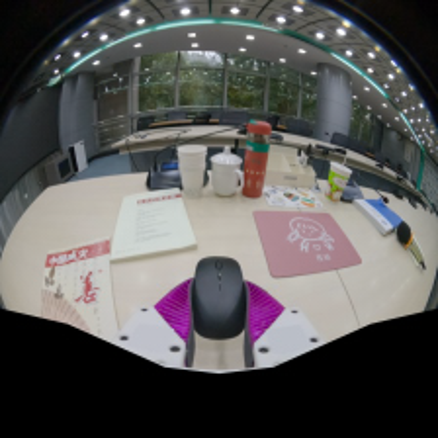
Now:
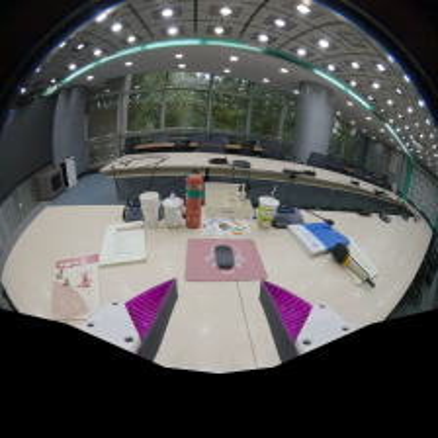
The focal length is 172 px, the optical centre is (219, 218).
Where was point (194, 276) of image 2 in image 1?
[283, 268]
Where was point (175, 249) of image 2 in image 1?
[238, 226]
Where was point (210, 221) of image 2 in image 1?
[271, 190]
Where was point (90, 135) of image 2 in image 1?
[100, 119]
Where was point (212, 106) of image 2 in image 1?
[227, 84]
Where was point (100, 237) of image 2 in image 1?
[113, 214]
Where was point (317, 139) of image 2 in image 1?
[339, 120]
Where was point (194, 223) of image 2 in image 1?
[256, 190]
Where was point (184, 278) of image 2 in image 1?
[270, 273]
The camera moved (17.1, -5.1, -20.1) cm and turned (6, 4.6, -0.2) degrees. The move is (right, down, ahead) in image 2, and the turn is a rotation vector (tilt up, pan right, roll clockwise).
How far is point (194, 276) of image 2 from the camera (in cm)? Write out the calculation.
Same point in image 1: (283, 268)
Lens distortion: too large to triangulate
Depth by eye ≈ 49.3 cm
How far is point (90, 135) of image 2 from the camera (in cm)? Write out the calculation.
Same point in image 1: (100, 119)
Lens distortion: too large to triangulate
Depth by eye ≈ 371.6 cm
